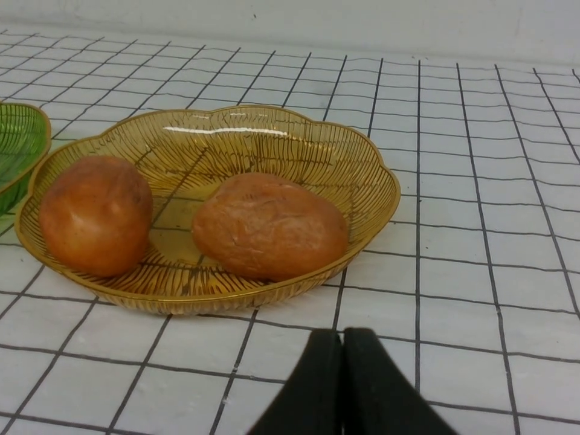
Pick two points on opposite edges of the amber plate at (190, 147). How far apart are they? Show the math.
Real size ≈ 23.9 cm
Opposite edges: (15, 222), (399, 198)
Size in pixels = √((399 - 15)² + (222 - 198)²) = 385 px
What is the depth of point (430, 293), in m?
0.35
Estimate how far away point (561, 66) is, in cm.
70.4
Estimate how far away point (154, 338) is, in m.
0.31
